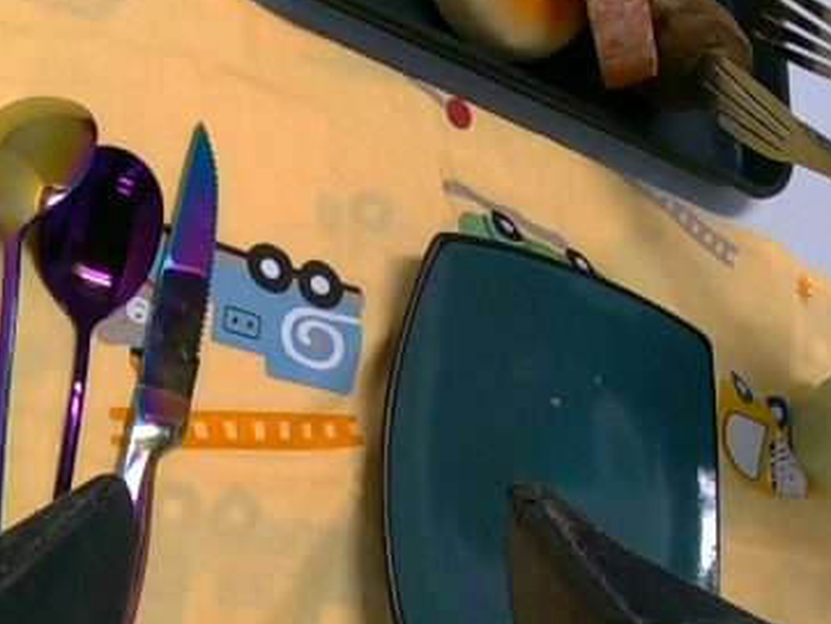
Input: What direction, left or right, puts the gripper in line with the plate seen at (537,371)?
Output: Right.
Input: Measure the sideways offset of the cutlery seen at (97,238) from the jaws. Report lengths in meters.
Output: 0.073m left.
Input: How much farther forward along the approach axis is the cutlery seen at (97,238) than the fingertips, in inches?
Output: 5.2in.
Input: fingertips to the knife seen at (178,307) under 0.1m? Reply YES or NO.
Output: NO.
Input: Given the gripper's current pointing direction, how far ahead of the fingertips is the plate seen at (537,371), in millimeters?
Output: 167mm.
